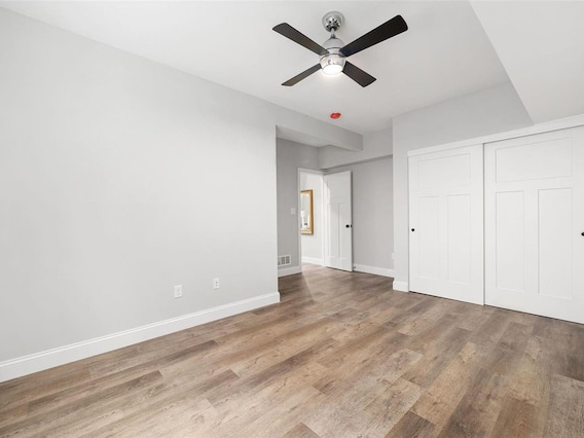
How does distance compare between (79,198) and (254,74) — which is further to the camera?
(254,74)

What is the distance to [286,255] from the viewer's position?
520 cm

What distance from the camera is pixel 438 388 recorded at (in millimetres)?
1776

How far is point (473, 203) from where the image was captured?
3.38 metres

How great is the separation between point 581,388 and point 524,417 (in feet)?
2.06

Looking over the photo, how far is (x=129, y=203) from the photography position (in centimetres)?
247

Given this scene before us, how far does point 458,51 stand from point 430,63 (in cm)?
25

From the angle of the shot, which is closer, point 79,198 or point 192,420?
point 192,420

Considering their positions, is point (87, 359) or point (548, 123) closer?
point (87, 359)

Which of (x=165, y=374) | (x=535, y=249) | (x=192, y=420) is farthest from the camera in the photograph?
(x=535, y=249)

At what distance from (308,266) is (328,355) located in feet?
12.7

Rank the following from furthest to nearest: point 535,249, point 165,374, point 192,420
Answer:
point 535,249
point 165,374
point 192,420

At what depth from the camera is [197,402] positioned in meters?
1.69

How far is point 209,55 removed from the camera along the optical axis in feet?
8.30

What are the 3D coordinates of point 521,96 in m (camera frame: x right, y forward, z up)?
(1.98, 2.28, 1.06)

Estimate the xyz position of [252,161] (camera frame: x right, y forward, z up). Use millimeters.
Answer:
(-503, 3385, 725)

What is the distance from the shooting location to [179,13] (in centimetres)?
201

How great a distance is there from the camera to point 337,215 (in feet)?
18.8

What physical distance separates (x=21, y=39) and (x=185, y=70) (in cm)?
123

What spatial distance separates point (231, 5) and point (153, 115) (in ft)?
4.18

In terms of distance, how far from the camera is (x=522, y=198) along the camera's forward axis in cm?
305

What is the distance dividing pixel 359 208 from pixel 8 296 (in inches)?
195

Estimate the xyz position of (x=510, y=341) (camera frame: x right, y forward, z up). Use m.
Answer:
(1.98, 2.39, -1.11)
